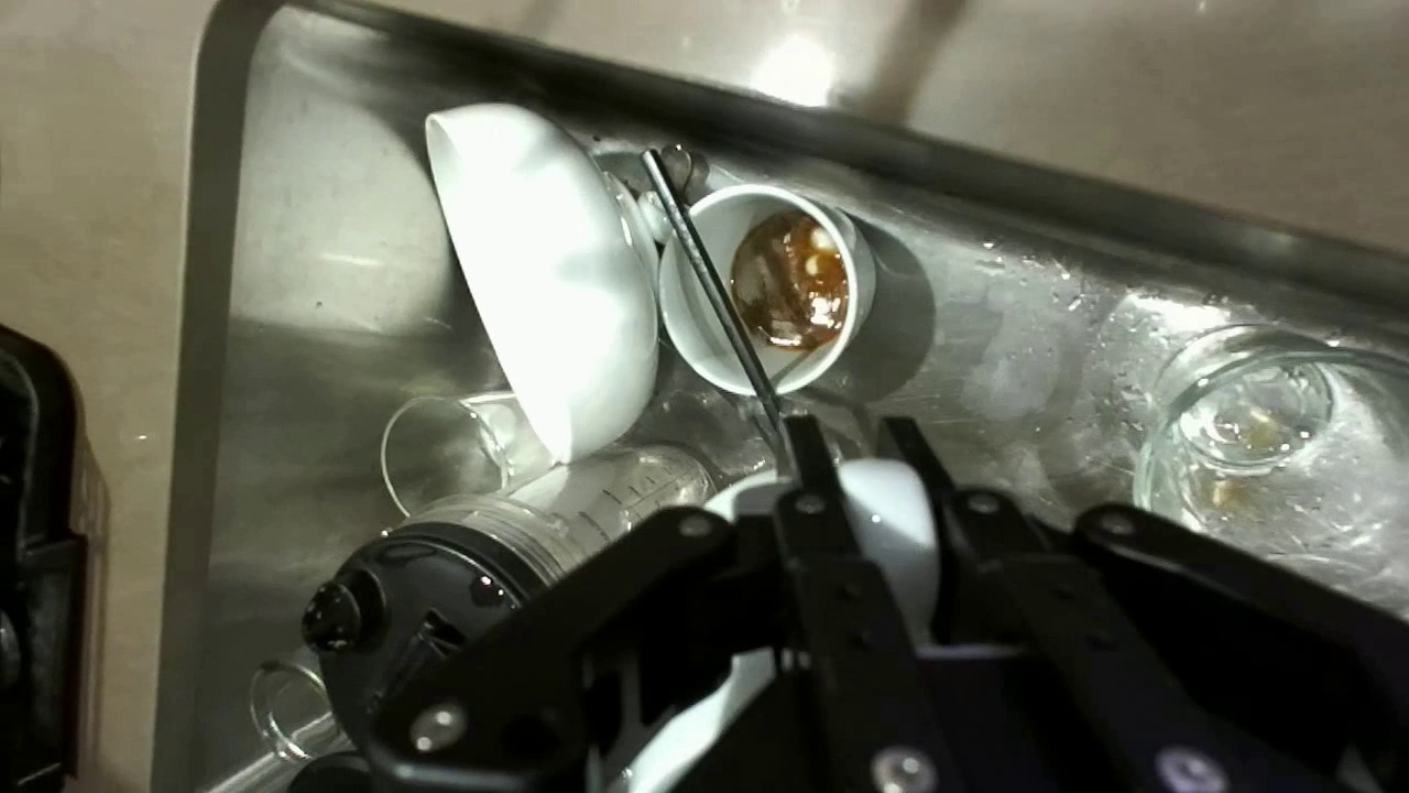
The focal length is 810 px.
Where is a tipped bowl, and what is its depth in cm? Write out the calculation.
Location: (552, 286)
Edges: (496, 103), (627, 430)
Apparent size = √((627 − 496)² + (430 − 103)²) = 352 px
Real size ≈ 14.2 cm
Distance from the camera = focal length × real size / apparent size = 810 × 14.2 / 352 = 32.7 cm
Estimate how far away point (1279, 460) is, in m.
0.332
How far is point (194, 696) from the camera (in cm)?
36.8
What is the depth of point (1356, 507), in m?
0.327
